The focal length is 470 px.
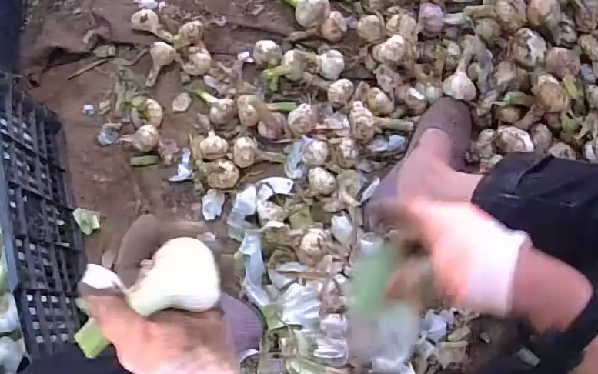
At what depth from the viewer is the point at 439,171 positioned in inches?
22.91

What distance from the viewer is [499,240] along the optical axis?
32.0 cm

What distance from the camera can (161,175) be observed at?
28.54 inches

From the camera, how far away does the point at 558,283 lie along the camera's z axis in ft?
0.97

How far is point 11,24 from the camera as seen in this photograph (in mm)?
776

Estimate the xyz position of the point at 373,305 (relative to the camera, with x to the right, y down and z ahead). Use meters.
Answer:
(0.065, 0.098, 0.390)

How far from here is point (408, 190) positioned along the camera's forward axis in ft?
2.03

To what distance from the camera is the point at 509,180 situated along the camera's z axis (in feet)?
1.65

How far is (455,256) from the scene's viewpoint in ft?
1.06

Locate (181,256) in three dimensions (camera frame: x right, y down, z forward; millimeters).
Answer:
(-82, 47, 318)

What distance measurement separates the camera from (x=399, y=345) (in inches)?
15.55
